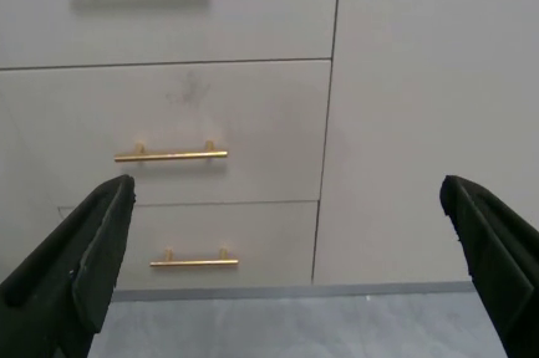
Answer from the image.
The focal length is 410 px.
If you measured the drawers located at column 163, row 110 with a tape, what would you get along its longest side? Use cm. No need to be exact. Approximately 41 cm.
What's the depth to the drawers located at column 163, row 110? Use cm. No need to be exact. Approximately 53 cm.
